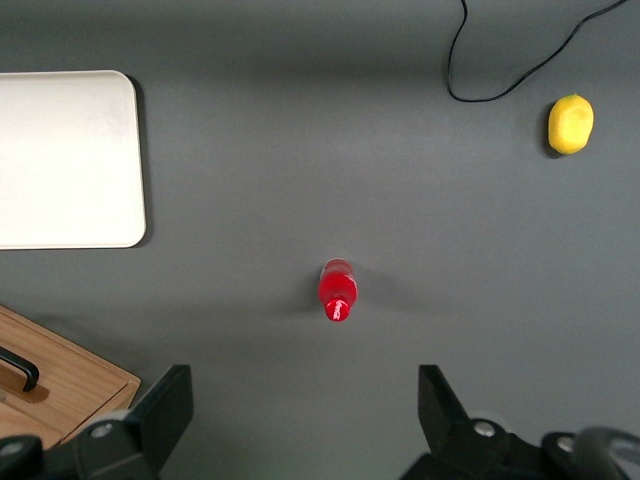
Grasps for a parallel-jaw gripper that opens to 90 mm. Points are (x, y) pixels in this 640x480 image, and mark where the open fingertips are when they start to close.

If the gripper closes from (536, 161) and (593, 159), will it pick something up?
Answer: No

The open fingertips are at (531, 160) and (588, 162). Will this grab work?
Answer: No

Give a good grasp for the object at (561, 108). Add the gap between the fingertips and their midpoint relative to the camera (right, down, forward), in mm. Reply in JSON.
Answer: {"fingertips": [[557, 156], [563, 94]], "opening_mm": 90, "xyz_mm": [348, -169, 564]}

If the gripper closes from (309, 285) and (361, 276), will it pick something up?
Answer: No

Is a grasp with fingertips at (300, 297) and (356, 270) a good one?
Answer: No

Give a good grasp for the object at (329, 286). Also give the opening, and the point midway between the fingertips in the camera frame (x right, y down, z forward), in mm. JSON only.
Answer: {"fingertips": [[306, 296], [369, 302]], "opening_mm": 75, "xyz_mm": [15, 70, 456]}

